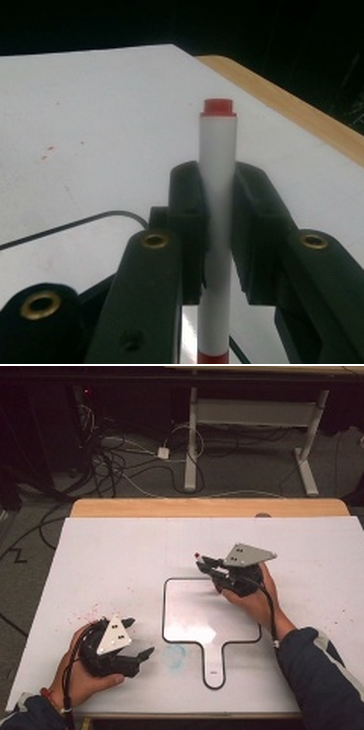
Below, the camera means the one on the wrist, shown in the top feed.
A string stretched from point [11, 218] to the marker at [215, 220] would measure 14.4 cm.
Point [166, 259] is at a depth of 6.6 cm.
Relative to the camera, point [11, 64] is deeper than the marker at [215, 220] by 25.4 cm.
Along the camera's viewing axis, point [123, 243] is 18.5 cm out.
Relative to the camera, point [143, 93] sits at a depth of 34.1 cm.
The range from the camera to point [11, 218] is 19.1 cm.
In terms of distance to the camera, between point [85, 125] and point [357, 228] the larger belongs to point [85, 125].
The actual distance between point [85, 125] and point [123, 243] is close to 13.5 cm.
